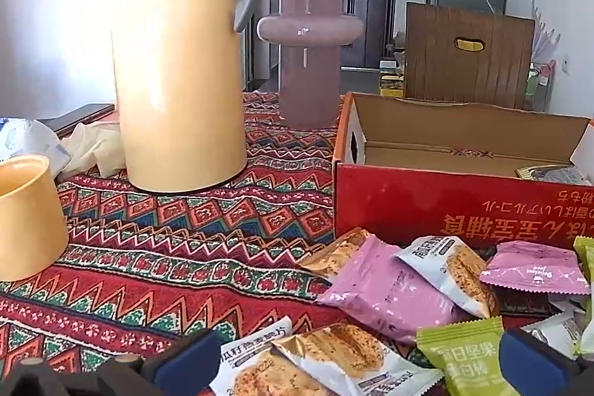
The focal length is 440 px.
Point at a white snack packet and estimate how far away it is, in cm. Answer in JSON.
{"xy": [442, 260], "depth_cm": 27.5}
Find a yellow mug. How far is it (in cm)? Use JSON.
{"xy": [10, 212], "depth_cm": 25.4}
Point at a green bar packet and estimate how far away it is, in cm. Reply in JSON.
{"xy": [465, 350], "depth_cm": 23.0}
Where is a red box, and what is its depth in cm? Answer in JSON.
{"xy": [449, 146], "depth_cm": 53.7}
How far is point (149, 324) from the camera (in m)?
0.258
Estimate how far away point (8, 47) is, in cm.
248.1
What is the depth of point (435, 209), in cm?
33.5
